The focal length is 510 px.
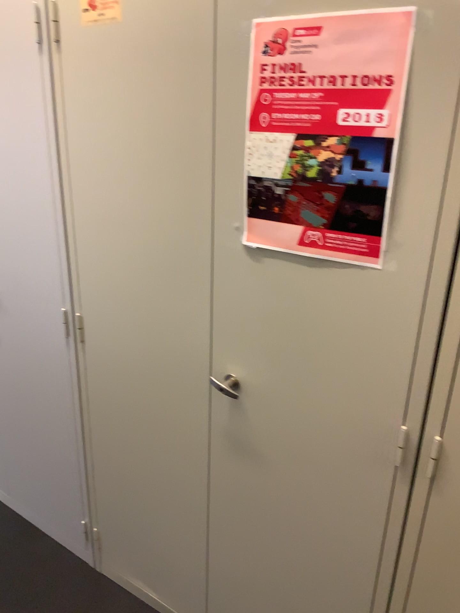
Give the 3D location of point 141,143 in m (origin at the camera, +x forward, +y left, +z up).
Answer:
(1.18, 0.20, 0.36)

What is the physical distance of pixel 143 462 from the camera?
1.51 meters

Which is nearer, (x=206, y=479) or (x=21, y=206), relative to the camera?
(x=206, y=479)

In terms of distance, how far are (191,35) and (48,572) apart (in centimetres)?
178

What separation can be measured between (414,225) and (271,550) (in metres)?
0.91

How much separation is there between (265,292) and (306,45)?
1.57 ft

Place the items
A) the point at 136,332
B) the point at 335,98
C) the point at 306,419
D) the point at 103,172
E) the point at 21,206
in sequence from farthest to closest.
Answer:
the point at 21,206 > the point at 136,332 > the point at 103,172 > the point at 306,419 > the point at 335,98

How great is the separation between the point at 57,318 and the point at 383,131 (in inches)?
43.4

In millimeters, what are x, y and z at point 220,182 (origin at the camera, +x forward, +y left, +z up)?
(1083, 18, 250)

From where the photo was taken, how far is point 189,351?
1275mm

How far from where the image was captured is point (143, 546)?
5.36ft

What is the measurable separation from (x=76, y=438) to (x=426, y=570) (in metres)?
1.11

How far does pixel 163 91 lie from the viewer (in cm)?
111

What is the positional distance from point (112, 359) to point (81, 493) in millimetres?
608

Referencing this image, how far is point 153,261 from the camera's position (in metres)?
1.26

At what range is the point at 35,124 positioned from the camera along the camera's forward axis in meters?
1.38

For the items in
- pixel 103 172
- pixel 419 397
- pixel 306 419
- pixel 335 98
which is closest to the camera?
pixel 335 98

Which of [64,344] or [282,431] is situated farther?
[64,344]

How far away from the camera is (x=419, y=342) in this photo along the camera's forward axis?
3.06ft

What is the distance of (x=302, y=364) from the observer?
110 centimetres

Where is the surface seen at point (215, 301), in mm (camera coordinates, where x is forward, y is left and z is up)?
(1184, 31, -5)

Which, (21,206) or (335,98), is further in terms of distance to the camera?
(21,206)

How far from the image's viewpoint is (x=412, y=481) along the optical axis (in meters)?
1.02
